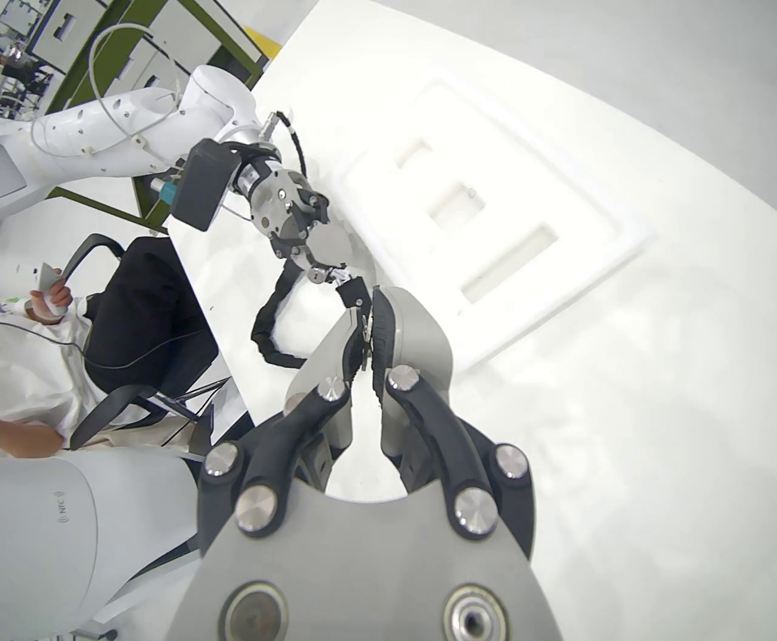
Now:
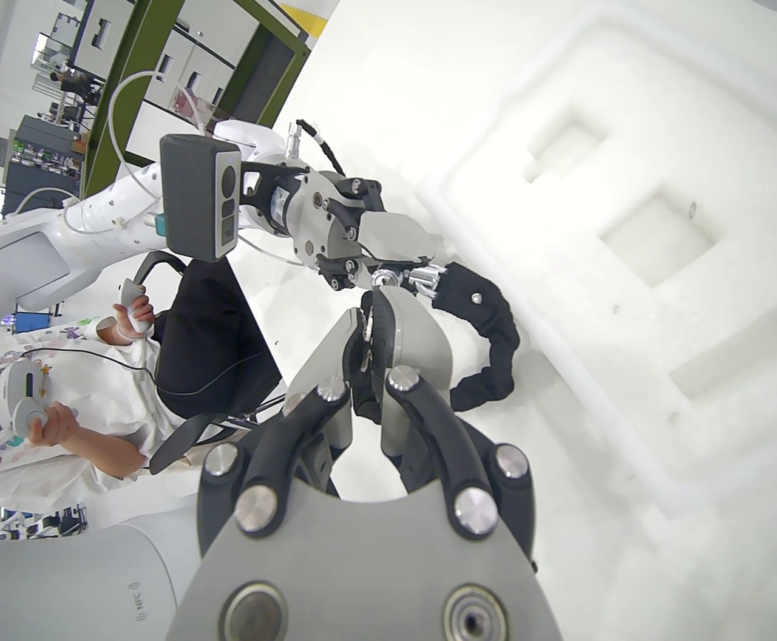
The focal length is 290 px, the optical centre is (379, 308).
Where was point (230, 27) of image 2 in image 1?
[193, 43]
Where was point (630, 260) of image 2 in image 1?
[447, 226]
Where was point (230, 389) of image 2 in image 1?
[161, 367]
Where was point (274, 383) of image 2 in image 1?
[210, 359]
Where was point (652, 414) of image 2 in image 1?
[451, 312]
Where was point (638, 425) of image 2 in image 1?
[443, 320]
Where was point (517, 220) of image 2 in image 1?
[384, 200]
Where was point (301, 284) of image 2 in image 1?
[237, 257]
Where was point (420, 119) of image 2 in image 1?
[335, 136]
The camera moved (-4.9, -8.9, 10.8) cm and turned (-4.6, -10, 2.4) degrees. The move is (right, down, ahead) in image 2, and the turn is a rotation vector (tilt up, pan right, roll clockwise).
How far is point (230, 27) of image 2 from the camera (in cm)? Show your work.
In image 1: (193, 43)
Lens distortion: too large to triangulate
Depth ≈ 123.2 cm
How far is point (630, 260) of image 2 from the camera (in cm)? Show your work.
In image 1: (447, 226)
Lens distortion: too large to triangulate
Depth ≈ 19.2 cm
